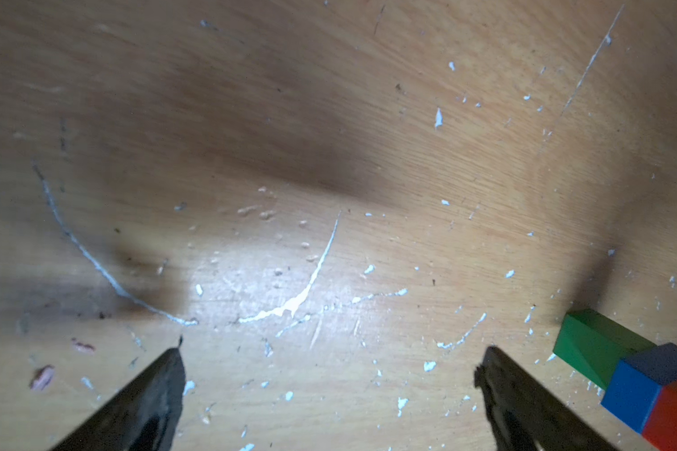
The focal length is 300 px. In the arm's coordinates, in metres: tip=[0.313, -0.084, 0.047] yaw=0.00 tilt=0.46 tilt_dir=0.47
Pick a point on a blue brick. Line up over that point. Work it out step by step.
Blue brick: at (653, 368)
Spot straight below the gripper: (289, 294)
Gap right in the picture ≈ 0.196 m
Gap up in the picture ≈ -0.064 m
Picture right, in the arm's axes = (cos(yaw), sin(yaw)) = (cos(0.00), sin(0.00)) = (1.000, 0.000)
Picture up, in the arm's axes = (-sin(yaw), cos(yaw)) = (0.000, 1.000)
Move = gap right × picture right + gap up × picture up = 0.196 × (1.000, 0.000) + (-0.064) × (0.000, 1.000) = (0.196, -0.064) m
Goal = tip + move = (0.313, -0.084) + (0.196, -0.064) = (0.509, -0.148) m
Length of the move = √(0.196² + (-0.064)²) = 0.206 m
Lined up before the move (within 0.02 m)? 0.206 ≥ 0.02, so no
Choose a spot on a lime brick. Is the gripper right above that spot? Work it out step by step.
Lime brick: at (593, 342)
Spot straight below the gripper: (289, 294)
Gap right in the picture ≈ 0.197 m
Gap up in the picture ≈ -0.069 m
Picture right, in the arm's axes = (cos(yaw), sin(yaw)) = (cos(0.00), sin(0.00)) = (1.000, 0.000)
Picture up, in the arm's axes = (-sin(yaw), cos(yaw)) = (0.000, 1.000)
Move = gap right × picture right + gap up × picture up = 0.197 × (1.000, 0.000) + (-0.069) × (0.000, 1.000) = (0.197, -0.069) m
Goal = tip + move = (0.313, -0.084) + (0.197, -0.069) = (0.510, -0.153) m
Length of the move = √(0.197² + (-0.069)²) = 0.209 m
Lined up (within 0.02 m)? 0.209 ≥ 0.02, so no
